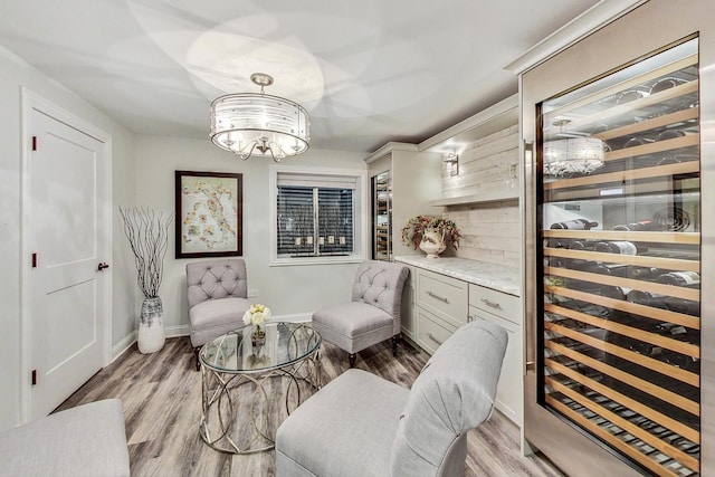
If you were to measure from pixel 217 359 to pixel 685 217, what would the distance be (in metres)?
2.37

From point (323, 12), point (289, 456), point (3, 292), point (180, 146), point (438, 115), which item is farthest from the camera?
point (180, 146)

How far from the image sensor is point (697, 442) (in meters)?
1.04

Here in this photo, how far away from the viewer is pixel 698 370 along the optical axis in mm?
1024

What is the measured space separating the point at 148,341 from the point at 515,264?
361 centimetres

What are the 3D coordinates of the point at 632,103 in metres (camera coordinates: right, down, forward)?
(1.12, -0.55, 1.24)

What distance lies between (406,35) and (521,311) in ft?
5.45

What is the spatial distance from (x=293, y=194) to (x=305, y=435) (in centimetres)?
316

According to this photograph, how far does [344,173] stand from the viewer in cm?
409

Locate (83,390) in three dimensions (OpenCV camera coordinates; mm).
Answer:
(-2175, 1205, 2408)

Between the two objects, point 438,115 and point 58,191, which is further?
point 438,115

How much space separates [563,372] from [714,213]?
0.96 m

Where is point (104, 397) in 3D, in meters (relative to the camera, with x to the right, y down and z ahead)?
(-1.93, 1.21, 2.31)

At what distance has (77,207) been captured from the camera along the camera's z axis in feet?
8.00

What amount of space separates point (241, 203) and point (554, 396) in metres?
3.45

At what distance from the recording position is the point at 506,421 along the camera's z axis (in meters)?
2.02

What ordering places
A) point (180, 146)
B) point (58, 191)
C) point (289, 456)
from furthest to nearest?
point (180, 146), point (58, 191), point (289, 456)

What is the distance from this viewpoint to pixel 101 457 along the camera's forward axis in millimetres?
1096

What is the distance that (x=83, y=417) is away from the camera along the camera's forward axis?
51.2 inches

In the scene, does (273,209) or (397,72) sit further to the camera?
(273,209)

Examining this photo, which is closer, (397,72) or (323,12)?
(323,12)

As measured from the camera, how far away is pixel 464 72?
79.7 inches

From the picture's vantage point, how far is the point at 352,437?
120 centimetres
